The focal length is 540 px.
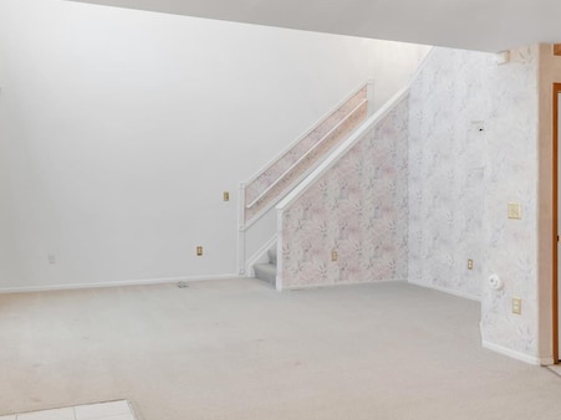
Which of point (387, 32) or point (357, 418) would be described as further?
point (387, 32)

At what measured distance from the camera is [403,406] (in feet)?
10.7

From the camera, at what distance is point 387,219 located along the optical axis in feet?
24.8

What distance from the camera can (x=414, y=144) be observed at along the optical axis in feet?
24.6

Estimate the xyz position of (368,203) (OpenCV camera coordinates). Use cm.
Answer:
(119, -9, 743)

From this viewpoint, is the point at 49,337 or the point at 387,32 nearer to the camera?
the point at 387,32

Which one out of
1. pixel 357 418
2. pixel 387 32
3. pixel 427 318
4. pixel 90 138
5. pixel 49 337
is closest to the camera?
pixel 357 418

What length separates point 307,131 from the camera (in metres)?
8.10

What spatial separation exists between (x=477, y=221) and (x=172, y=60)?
437 cm

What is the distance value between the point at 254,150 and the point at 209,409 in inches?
197

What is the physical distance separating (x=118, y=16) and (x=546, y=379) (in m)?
6.14

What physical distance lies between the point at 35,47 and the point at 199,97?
2162mm

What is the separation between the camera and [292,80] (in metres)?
8.01

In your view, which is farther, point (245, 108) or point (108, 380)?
point (245, 108)

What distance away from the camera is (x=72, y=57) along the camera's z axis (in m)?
6.61

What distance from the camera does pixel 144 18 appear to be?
22.9 feet

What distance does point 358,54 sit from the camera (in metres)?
8.60

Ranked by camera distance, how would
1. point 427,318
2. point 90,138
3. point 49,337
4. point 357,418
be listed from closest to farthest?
1. point 357,418
2. point 49,337
3. point 427,318
4. point 90,138

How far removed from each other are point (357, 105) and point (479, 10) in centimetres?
533

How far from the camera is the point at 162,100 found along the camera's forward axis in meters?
7.10

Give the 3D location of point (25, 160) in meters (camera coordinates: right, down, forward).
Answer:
(-3.13, -0.60, 6.40)

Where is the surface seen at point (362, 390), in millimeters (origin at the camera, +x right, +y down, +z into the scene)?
(520, 1156, 3503)

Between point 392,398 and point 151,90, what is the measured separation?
5.17 meters
